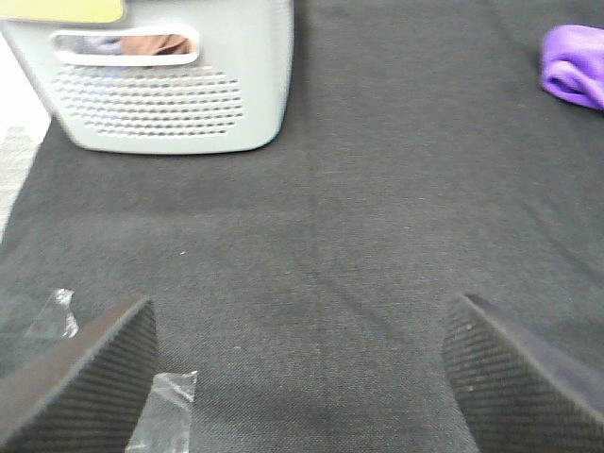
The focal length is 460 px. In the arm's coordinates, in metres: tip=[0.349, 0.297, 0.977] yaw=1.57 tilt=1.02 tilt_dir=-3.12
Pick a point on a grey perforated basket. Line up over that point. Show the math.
Grey perforated basket: at (170, 94)
Spot straight below the gripper: below the image
Gap right in the image ≈ -0.125 m
Gap up in the image ≈ 0.302 m
Image right, in the arm's axes = (cos(yaw), sin(yaw)) = (cos(1.57), sin(1.57)) = (0.001, 1.000)
Image up, in the arm's axes = (-sin(yaw), cos(yaw)) = (-1.000, 0.001)
Move = gap right × image right + gap up × image up = -0.125 × (0.001, 1.000) + 0.302 × (-1.000, 0.001) = (-0.302, -0.125) m
Target = tip + move = (0.349, 0.297) + (-0.302, -0.125) = (0.047, 0.172) m
Length of the move = √((-0.302)² + (-0.125)²) = 0.327 m
Already lined up (within 0.02 m)? 0.327 ≥ 0.02, so no
